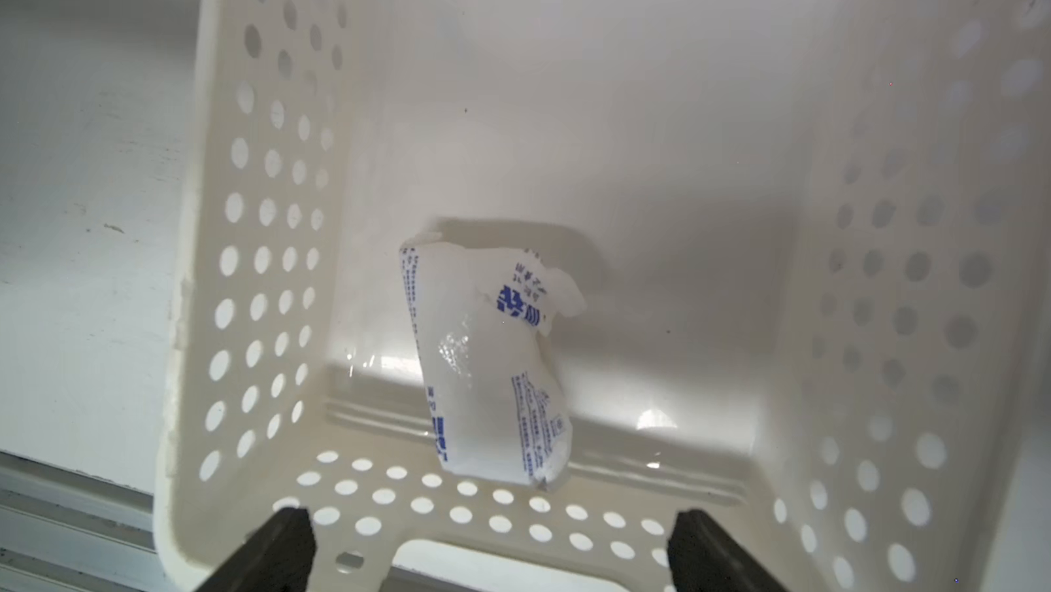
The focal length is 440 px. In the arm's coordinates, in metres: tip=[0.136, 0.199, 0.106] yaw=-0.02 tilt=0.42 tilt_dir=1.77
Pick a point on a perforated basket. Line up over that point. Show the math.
Perforated basket: at (606, 81)
Spot straight below the gripper: (502, 421)
Offset right in the image: about 0.039 m
Offset up in the image: about 0.123 m
Image right, in the arm's axes = (cos(yaw), sin(yaw)) = (cos(-0.02), sin(-0.02)) = (1.000, -0.020)
Image up, in the arm's axes = (-sin(yaw), cos(yaw)) = (0.020, 1.000)
Move = offset right * image right + offset up * image up = 0.039 * (1.000, -0.020) + 0.123 * (0.020, 1.000) = (0.041, 0.122) m
Goal = tip + move = (0.136, 0.199) + (0.041, 0.122) = (0.177, 0.321) m
Distance to move = sqrt(0.041^2 + 0.122^2) = 0.129 m
Already lined up (within 0.02 m)? 0.129 >= 0.02, so no
